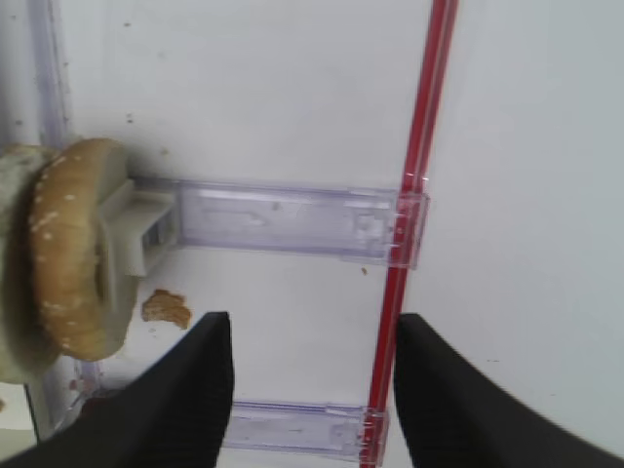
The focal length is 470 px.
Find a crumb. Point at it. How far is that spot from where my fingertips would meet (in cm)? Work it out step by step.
Where the fingertips would meet: pixel (313, 351), depth: about 11.9 cm
Crumb: pixel (166, 306), depth: about 25.1 cm
Ahead = object depth - fingertip depth = 25.1 - 11.9 = 13.2 cm
Right of the fingertips: about -7.8 cm
Down from the fingertips: about 1.3 cm
Distance = sqrt(ahead^2 + right^2 + down^2) = sqrt(13.2^2 + (-7.8)^2 + 1.3^2) = 15.4 cm
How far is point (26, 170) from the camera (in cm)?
16.6
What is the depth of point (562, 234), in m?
0.227
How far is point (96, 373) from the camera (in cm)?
27.2
